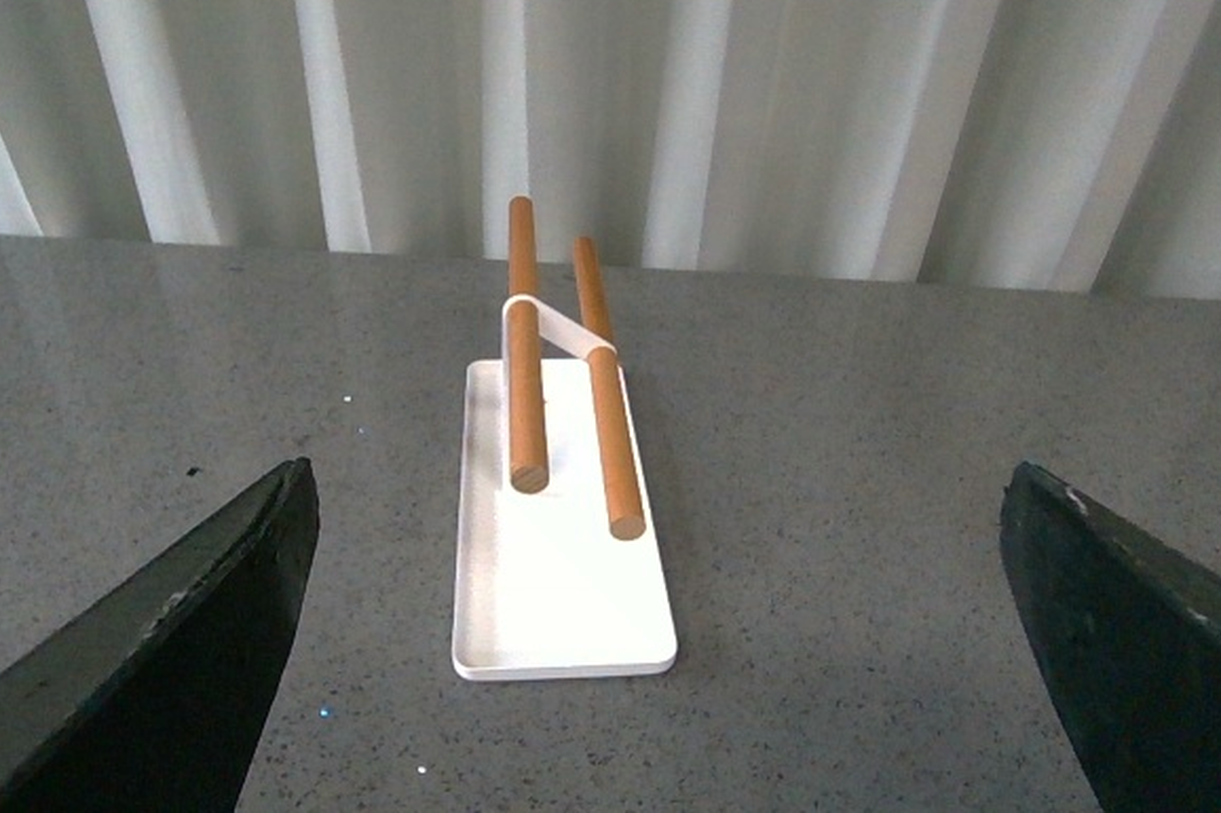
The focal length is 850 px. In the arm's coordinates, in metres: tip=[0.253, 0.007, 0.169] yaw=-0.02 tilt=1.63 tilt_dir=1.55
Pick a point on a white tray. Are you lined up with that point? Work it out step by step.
White tray: at (558, 602)
Going straight down, the gripper lands: below the image
Error right in the image ~ -0.009 m
Error up in the image ~ 0.229 m
Image right, in the arm's axes = (cos(yaw), sin(yaw)) = (cos(-0.02), sin(-0.02)) = (1.000, -0.020)
Image up, in the arm's axes = (-sin(yaw), cos(yaw)) = (0.020, 1.000)
Move = error right * image right + error up * image up = -0.009 * (1.000, -0.020) + 0.229 * (0.020, 1.000) = (-0.004, 0.229) m
Target = tip + move = (0.253, 0.007) + (-0.004, 0.229) = (0.249, 0.236) m
Length of the move = sqrt((-0.004)**2 + 0.229**2) = 0.229 m
Lined up (within 0.02 m)? 0.229 >= 0.02, so no
